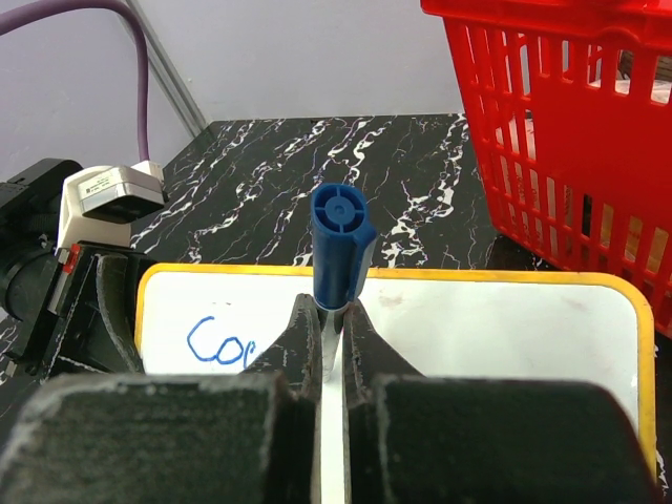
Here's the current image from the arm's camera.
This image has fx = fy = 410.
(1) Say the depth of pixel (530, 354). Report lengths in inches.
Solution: Roughly 7.5in.
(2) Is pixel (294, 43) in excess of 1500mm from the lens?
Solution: No
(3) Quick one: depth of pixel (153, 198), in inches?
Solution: Roughly 11.6in from the viewpoint.
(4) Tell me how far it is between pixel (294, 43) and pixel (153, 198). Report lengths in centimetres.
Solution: 43.9cm
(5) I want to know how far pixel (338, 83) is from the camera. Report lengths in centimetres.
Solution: Somewhere near 64.4cm.
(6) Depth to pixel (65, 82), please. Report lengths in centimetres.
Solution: 62.3cm.
